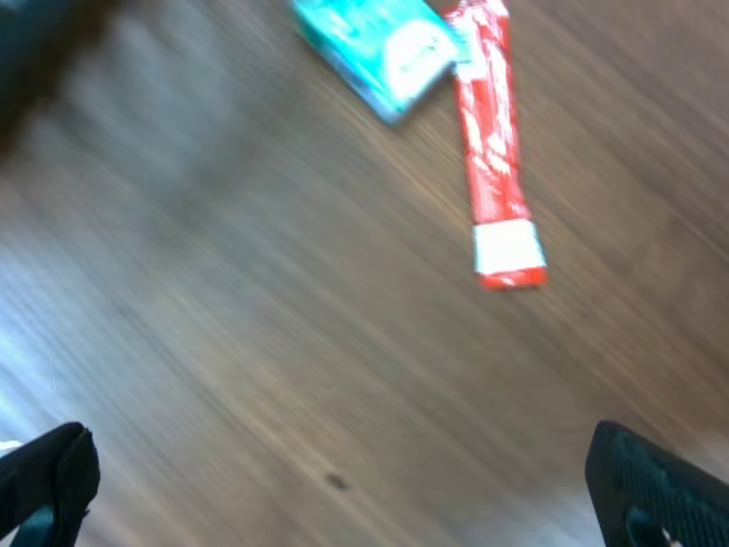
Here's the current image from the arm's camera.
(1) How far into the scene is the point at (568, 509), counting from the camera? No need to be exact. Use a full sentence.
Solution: The camera is separated from the point at (568, 509) by 0.27 meters.
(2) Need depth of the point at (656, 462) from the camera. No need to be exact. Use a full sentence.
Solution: The point at (656, 462) appears at a camera distance of 0.08 meters.
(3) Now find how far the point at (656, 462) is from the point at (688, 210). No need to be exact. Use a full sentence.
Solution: The point at (688, 210) and the point at (656, 462) are 0.27 meters apart.
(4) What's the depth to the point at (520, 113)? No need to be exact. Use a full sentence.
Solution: Looking through the camera, the point at (520, 113) is about 0.28 meters away.
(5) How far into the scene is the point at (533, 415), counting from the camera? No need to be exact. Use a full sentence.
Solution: The picture puts the point at (533, 415) at a depth of 0.27 meters.
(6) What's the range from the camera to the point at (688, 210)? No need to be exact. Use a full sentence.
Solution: From the viewpoint of this photo, the point at (688, 210) is 0.29 meters away.
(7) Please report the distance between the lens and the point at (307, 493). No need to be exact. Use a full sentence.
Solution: The camera sees the point at (307, 493) at a depth of 0.25 meters.
